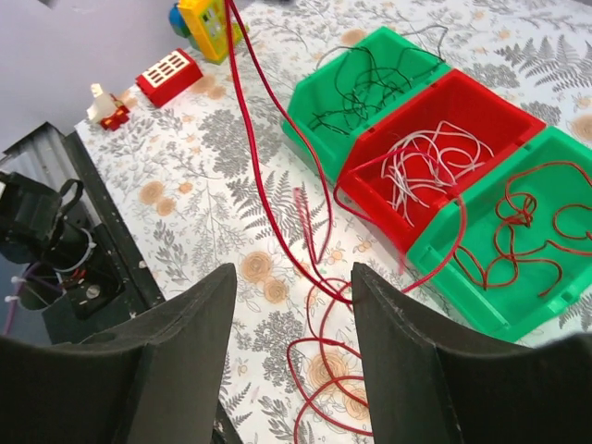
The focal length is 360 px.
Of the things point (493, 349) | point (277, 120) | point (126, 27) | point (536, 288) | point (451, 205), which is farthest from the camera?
point (126, 27)

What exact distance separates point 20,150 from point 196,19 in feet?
1.35

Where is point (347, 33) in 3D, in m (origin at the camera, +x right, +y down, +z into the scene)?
(0.084, -0.317, 0.596)

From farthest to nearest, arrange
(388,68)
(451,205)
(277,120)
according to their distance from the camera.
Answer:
(277,120) > (388,68) > (451,205)

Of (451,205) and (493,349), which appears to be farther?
(451,205)

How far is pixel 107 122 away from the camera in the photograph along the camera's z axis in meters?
0.61

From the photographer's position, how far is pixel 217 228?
1.570 feet

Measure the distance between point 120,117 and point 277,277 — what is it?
41.9 cm

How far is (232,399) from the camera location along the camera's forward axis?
37.7 cm

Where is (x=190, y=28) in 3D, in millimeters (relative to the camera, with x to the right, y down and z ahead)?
(-173, -322, 587)

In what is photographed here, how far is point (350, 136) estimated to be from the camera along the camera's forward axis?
402 millimetres

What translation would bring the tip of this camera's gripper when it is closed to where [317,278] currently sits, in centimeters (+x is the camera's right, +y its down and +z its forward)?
(2.6, 4.1, 26.6)

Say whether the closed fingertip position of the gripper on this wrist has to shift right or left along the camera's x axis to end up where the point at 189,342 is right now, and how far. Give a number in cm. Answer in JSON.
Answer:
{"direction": "left", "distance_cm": 2.4}

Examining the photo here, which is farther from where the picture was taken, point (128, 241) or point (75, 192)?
point (75, 192)

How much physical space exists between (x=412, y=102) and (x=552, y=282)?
233 millimetres

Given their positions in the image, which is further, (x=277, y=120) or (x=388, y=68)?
(x=277, y=120)

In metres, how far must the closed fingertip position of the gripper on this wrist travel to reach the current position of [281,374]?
0.27

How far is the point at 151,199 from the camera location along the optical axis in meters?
0.53

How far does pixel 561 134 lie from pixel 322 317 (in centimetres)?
29.4

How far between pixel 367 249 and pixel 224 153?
0.856 feet

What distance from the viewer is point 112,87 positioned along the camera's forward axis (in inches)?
27.59

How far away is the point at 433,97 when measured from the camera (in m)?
0.41

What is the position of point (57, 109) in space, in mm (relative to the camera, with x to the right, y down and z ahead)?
(-442, -216, 666)

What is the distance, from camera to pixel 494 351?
6.2cm

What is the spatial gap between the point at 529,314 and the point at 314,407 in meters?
0.21

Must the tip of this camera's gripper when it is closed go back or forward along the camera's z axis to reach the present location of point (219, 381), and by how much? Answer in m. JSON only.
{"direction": "back", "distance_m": 0.029}

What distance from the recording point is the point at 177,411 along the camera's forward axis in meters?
0.08
